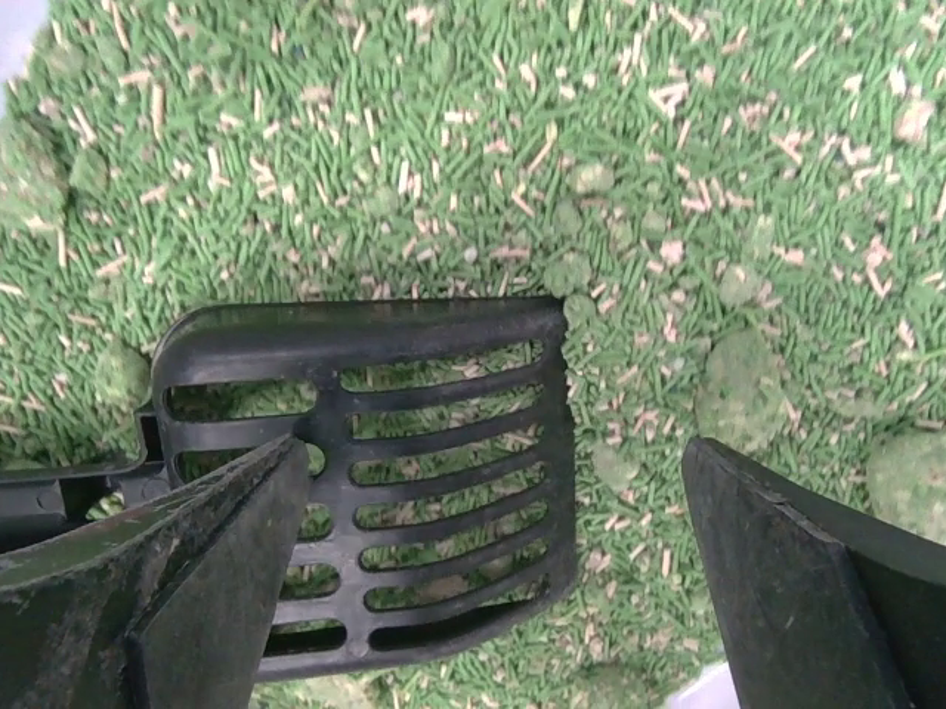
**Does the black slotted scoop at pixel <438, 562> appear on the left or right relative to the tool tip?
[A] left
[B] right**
[A]

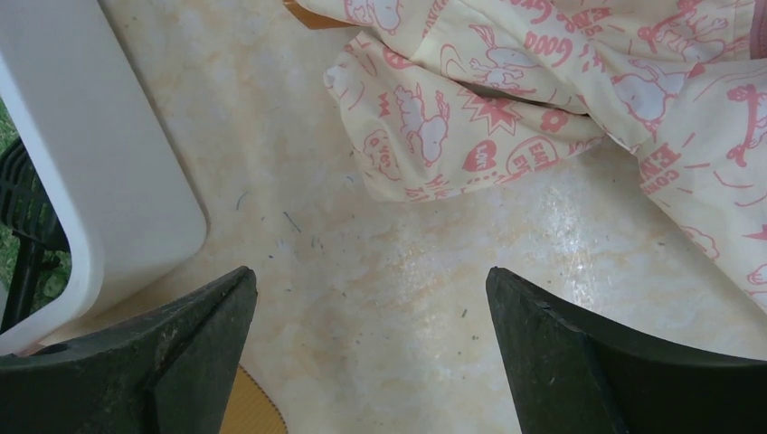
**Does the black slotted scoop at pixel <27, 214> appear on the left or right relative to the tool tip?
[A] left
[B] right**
[A]

